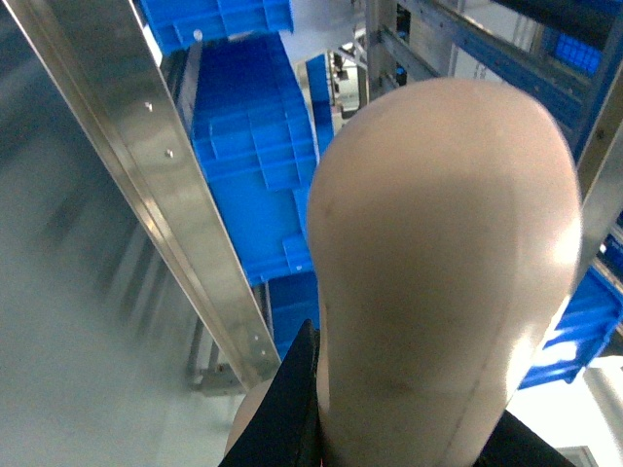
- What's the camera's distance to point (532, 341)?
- 2.4 in
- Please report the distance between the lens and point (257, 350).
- 30.4 in
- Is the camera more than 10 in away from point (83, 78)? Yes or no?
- Yes
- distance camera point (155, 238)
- 20.9 in
